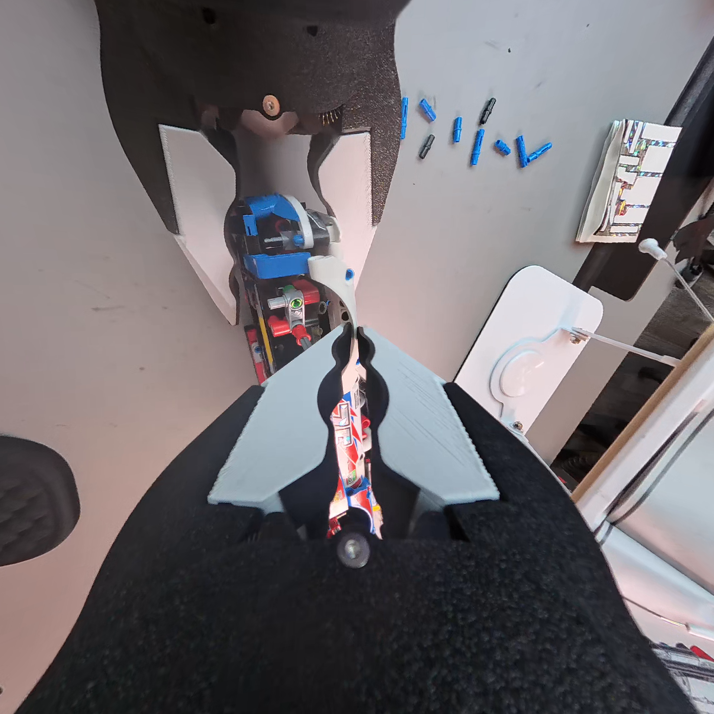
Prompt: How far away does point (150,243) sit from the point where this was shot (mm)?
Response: 206 mm.

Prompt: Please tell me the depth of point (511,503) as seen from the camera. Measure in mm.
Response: 63 mm.

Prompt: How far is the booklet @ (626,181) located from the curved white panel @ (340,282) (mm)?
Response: 339 mm.

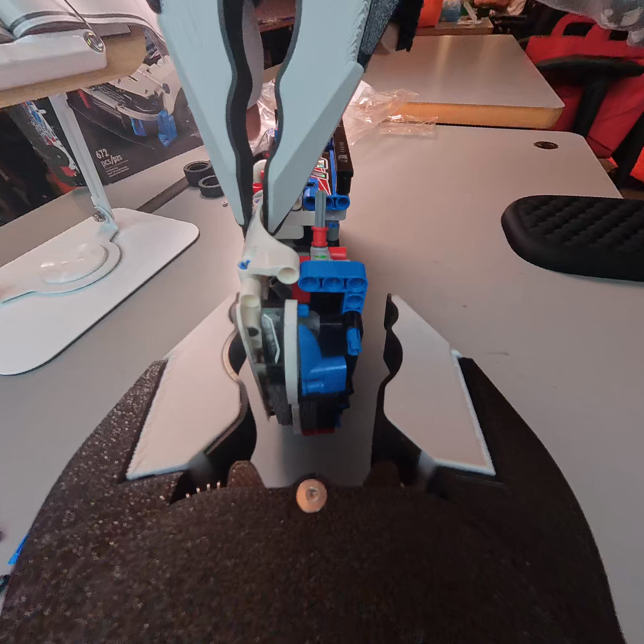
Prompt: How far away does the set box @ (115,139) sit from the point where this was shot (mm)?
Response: 412 mm.

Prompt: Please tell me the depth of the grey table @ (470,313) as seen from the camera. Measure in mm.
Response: 234 mm.

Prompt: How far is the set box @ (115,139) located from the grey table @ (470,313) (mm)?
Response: 550 mm.

